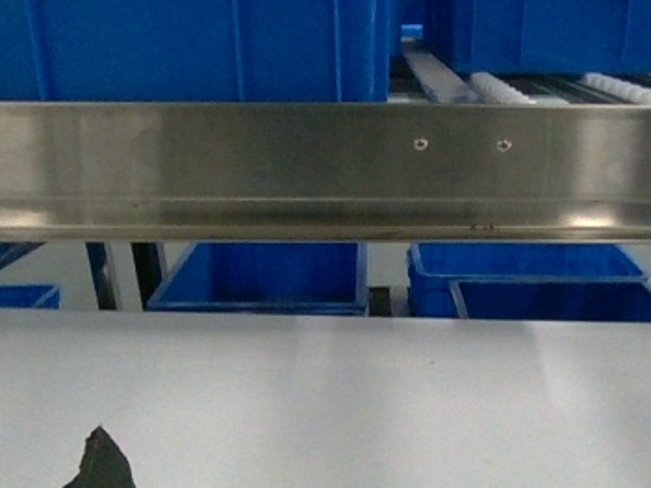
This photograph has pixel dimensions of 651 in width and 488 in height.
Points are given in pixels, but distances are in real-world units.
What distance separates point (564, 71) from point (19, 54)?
0.71m

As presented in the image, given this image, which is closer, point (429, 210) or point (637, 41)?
point (429, 210)

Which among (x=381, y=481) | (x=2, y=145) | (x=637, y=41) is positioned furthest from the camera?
(x=637, y=41)

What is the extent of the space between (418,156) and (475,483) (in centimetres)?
22.6

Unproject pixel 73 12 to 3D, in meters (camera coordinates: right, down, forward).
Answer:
(-0.166, -0.153, 0.520)

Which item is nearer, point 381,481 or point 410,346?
point 381,481

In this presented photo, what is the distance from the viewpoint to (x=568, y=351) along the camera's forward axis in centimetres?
56.7

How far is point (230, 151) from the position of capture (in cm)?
53.0

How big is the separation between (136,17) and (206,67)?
0.05 meters

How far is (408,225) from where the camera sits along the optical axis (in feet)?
1.83

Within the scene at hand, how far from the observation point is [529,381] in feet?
1.75

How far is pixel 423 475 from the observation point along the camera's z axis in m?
0.45

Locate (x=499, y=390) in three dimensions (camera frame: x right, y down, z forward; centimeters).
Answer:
(12.6, 10.6, 52.5)

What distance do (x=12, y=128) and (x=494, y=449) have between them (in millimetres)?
392

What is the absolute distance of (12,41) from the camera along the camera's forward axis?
53.0 cm

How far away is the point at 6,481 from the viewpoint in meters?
0.46

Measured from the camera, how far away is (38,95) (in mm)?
540

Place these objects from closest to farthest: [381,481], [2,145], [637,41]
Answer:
[381,481] < [2,145] < [637,41]

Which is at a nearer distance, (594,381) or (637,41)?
(594,381)

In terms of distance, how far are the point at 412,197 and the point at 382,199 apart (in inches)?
0.84

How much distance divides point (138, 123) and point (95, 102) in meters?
0.03

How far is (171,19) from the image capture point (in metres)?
0.52

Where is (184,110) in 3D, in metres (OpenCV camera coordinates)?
(-0.094, -0.089, 0.519)
